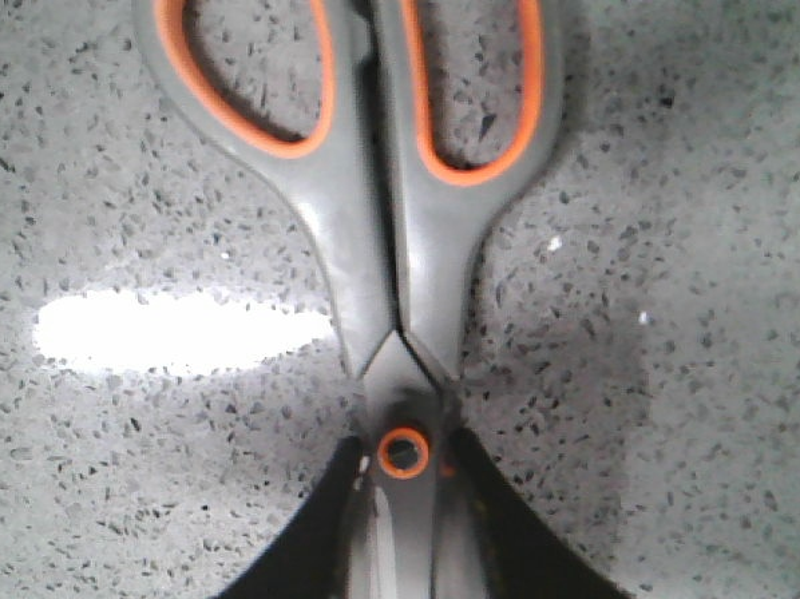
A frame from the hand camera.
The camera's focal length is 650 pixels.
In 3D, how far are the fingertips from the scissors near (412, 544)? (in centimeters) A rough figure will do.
3 centimeters, roughly.

